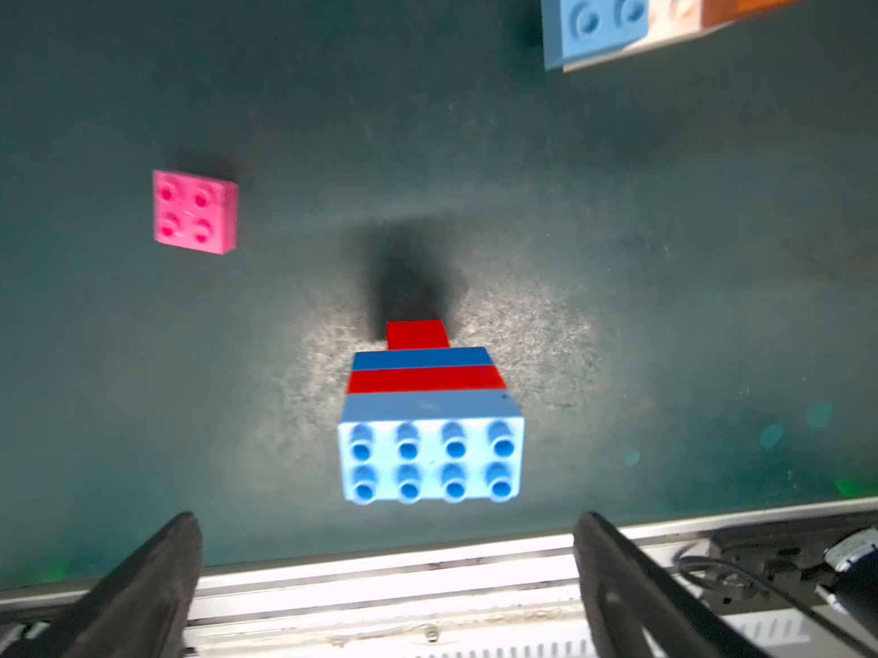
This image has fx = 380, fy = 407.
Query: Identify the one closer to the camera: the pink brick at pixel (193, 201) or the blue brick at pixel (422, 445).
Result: the blue brick
